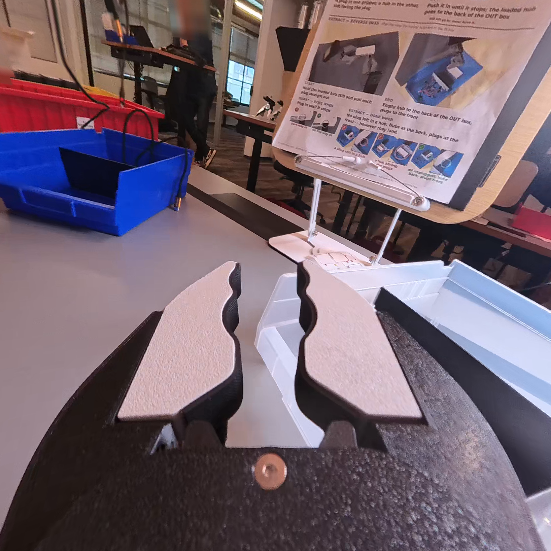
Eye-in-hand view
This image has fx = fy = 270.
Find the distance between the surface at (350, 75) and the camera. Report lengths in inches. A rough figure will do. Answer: 16in.
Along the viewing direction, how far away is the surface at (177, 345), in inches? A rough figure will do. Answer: 3in.
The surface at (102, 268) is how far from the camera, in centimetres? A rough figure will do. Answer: 35cm.
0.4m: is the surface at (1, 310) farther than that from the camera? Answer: No.
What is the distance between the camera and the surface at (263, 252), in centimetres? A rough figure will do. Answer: 49cm.
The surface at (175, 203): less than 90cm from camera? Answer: Yes.
